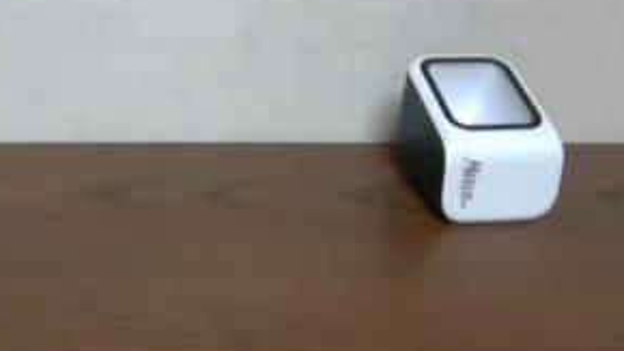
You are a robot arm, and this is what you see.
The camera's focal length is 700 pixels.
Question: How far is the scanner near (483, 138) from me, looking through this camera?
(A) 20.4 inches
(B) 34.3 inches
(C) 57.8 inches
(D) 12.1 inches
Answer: A

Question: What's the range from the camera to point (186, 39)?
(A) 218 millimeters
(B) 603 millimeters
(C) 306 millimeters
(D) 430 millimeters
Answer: B

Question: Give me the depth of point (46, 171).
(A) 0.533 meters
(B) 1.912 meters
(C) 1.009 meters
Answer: A

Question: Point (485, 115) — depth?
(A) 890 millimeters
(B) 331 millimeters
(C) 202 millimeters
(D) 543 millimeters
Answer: D

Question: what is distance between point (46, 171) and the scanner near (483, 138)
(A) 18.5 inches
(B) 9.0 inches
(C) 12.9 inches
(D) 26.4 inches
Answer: C

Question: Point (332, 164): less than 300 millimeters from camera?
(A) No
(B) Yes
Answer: A

